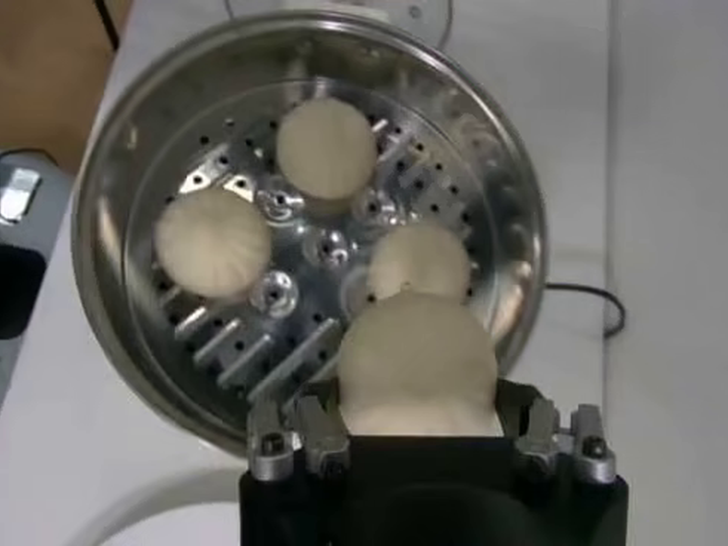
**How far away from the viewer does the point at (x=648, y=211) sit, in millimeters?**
The estimated depth of the point at (x=648, y=211) from the camera is 558 mm.

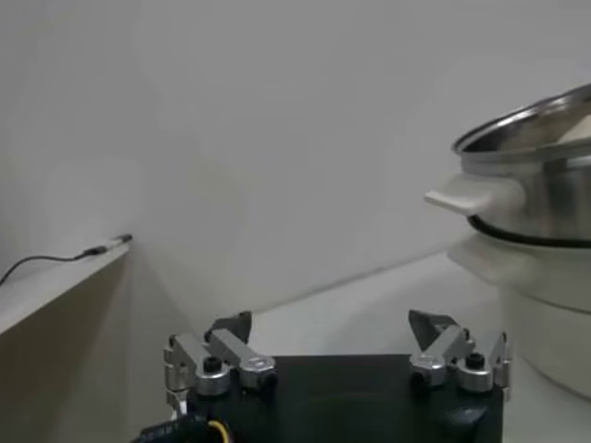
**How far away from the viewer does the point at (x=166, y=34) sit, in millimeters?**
The estimated depth of the point at (x=166, y=34) from the camera is 639 mm.

